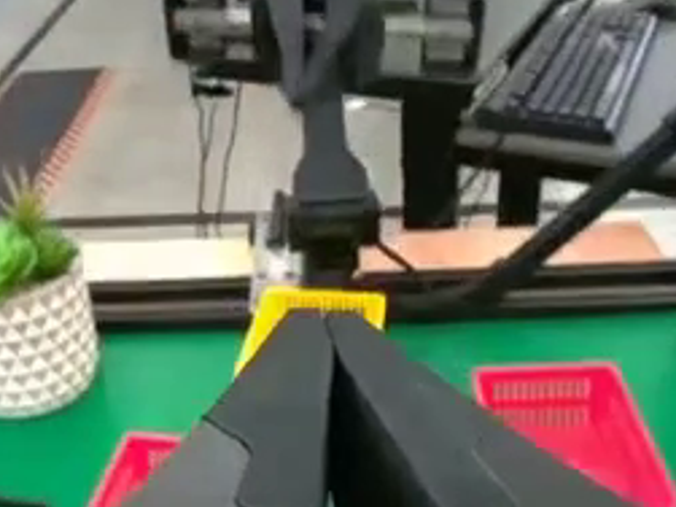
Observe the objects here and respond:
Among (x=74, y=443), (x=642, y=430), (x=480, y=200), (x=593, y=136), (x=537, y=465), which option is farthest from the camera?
(x=480, y=200)

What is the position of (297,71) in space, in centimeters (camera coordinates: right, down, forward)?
(-2.4, -10.5, 49.7)

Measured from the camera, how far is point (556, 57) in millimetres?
1253

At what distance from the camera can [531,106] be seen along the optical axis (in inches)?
43.63

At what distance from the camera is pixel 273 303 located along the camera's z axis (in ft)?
2.88

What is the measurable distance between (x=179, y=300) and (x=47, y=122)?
9.380ft

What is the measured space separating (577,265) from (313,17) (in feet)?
1.76

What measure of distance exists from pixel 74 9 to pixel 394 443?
521.2 centimetres

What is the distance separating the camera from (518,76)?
3.897ft

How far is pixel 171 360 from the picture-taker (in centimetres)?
84.0

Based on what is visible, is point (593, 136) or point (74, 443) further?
point (593, 136)

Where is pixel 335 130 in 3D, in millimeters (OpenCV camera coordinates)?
(-4, -116, 821)

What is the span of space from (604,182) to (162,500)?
32.23 inches

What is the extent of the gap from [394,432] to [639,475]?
645mm

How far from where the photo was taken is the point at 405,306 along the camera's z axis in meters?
0.88

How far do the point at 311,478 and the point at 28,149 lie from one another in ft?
11.33

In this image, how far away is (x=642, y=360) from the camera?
0.83 m

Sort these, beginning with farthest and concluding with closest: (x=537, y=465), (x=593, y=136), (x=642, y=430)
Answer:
(x=593, y=136) > (x=642, y=430) > (x=537, y=465)

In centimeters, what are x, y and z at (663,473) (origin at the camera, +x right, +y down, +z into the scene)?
(22.0, 14.9, 63.0)

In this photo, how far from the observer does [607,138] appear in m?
1.06

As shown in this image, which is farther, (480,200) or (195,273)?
(480,200)

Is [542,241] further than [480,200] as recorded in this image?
No

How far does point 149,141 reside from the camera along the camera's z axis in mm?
3315
